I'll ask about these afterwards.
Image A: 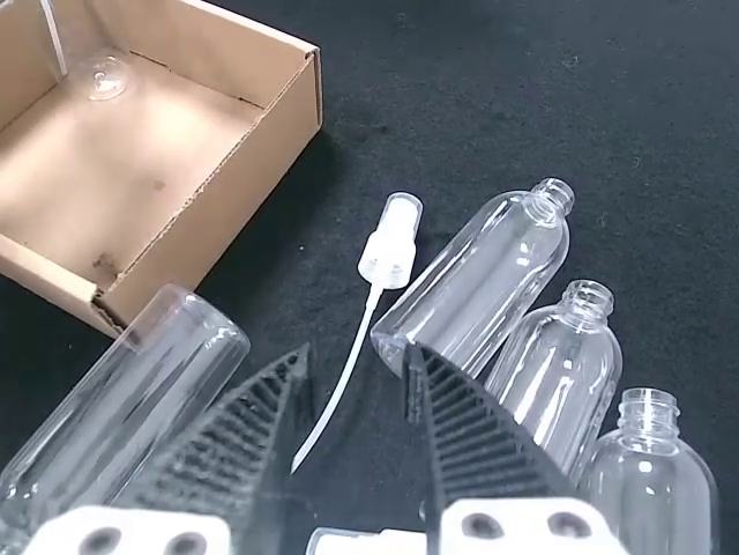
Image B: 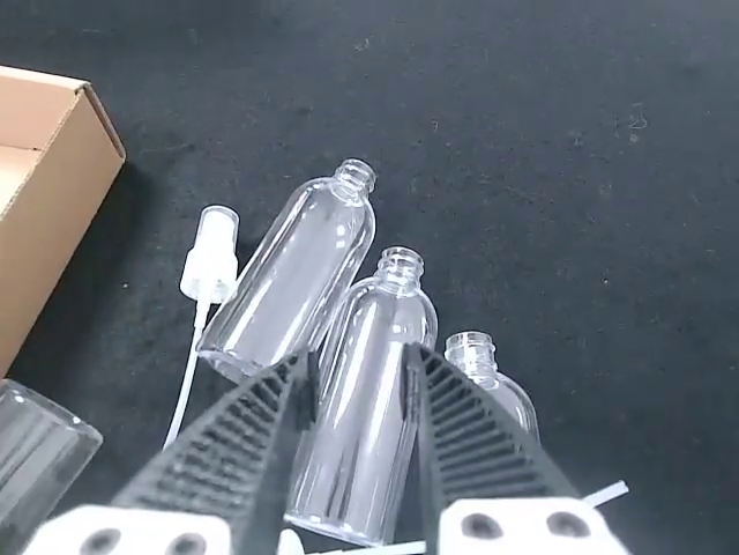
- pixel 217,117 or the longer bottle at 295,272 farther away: pixel 217,117
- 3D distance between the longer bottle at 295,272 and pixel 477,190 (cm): 10
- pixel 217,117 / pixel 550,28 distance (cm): 18
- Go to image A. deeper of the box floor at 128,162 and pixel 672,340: box floor at 128,162
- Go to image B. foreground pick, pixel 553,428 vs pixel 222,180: pixel 553,428
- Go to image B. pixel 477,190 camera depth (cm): 24
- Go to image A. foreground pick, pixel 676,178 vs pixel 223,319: pixel 223,319
